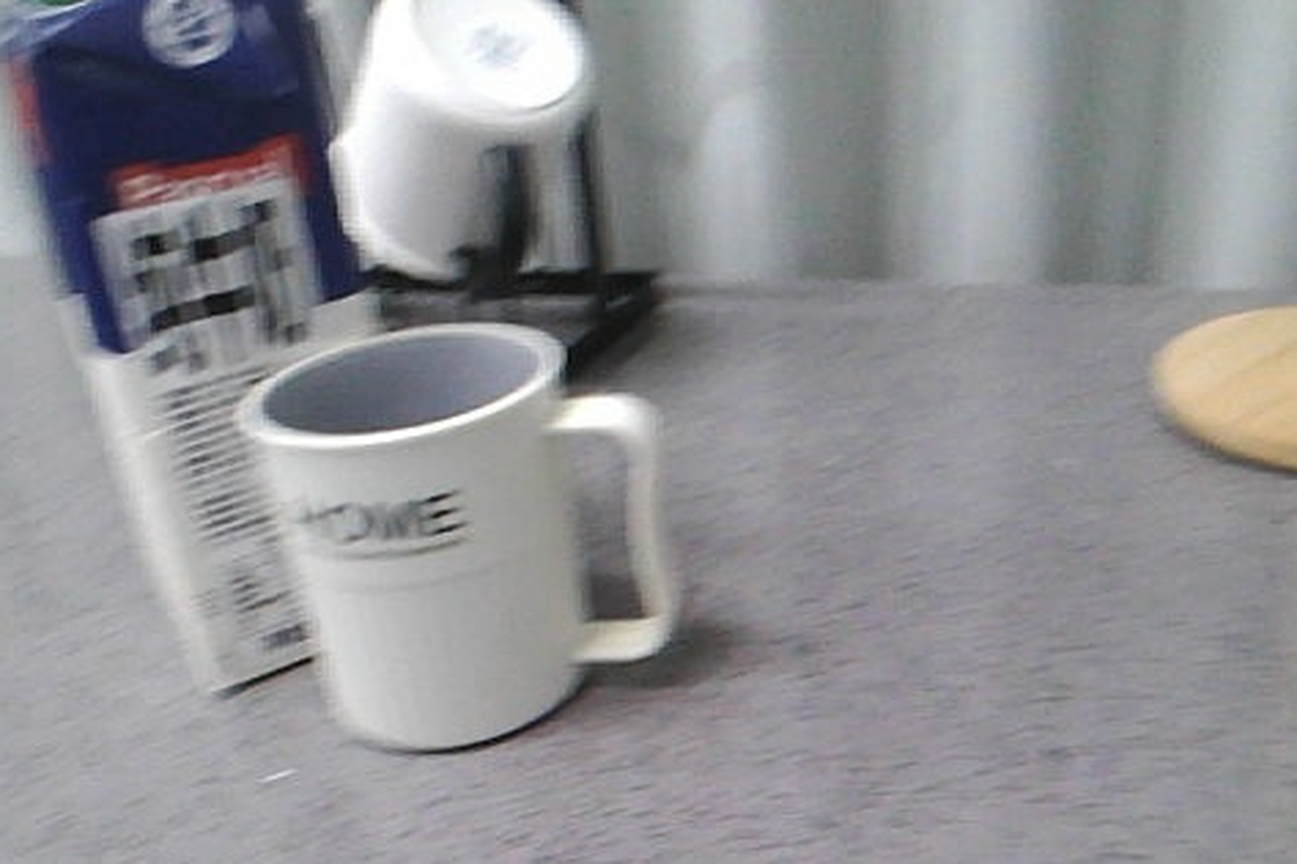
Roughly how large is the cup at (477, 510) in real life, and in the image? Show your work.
True size: about 11.5 cm
Opposite edges: (420, 330), (542, 715)
Apparent size = sqrt((542 - 420)^2 + (715 - 330)^2) = 404 px
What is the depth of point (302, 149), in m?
0.364
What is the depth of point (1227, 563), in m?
0.406
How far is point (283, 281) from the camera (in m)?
0.373
